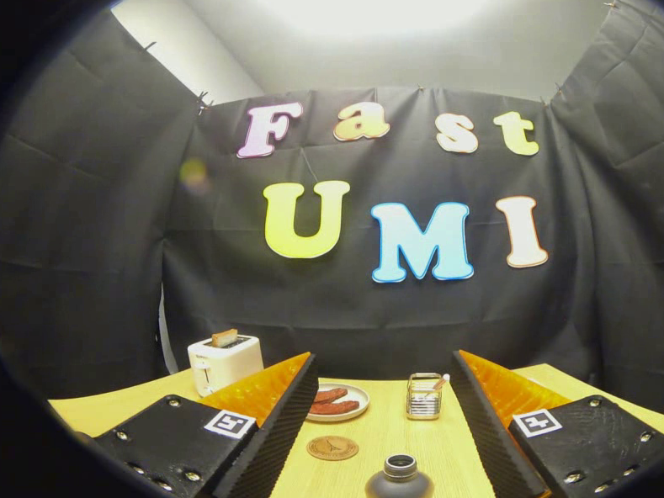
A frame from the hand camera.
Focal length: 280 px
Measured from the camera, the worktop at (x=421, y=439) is 14.5 inches away.
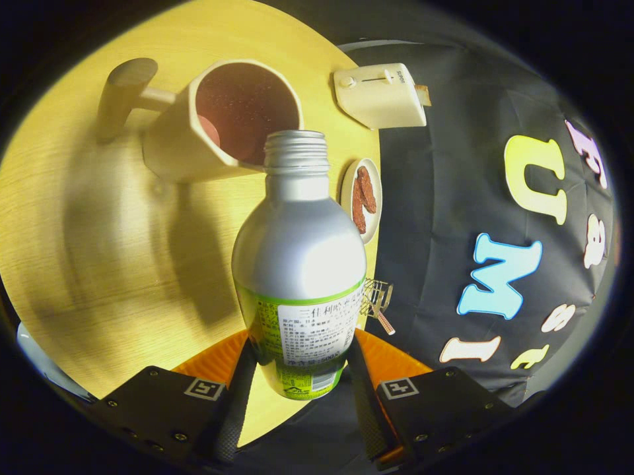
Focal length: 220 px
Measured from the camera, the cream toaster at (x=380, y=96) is 12.0 inches away.
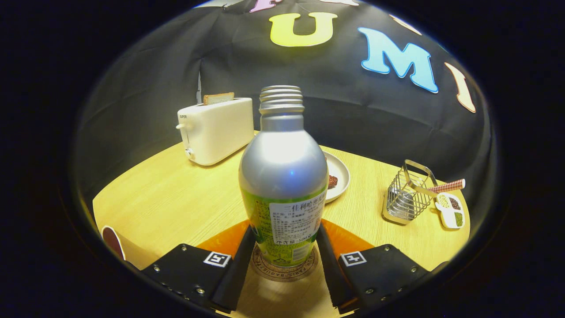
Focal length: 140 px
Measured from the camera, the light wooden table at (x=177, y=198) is 9.2 inches away.
